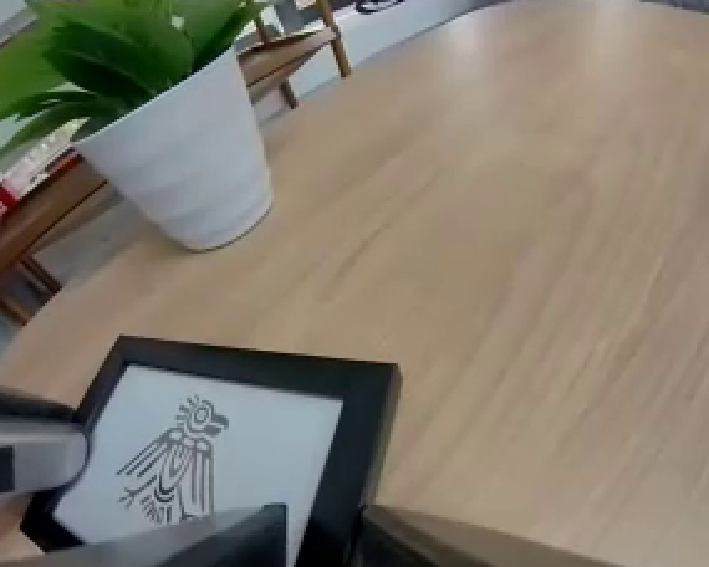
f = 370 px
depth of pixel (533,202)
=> About 189 mm
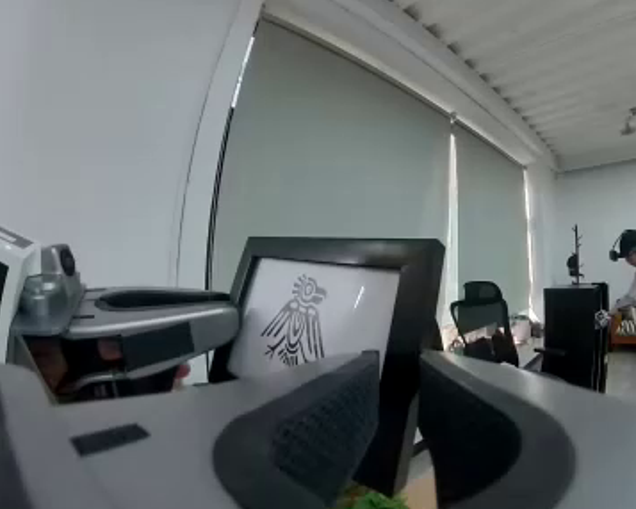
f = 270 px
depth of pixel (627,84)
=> About 1110 mm
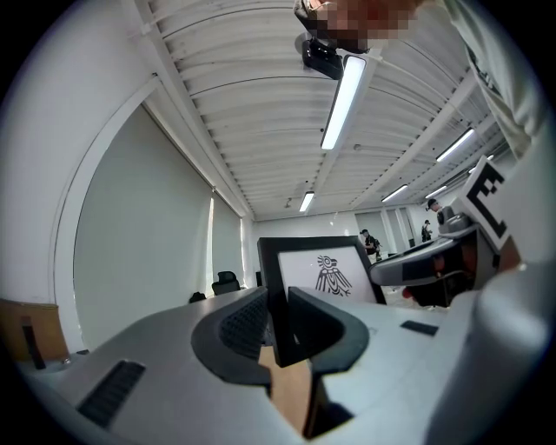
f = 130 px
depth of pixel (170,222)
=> About 1196 mm
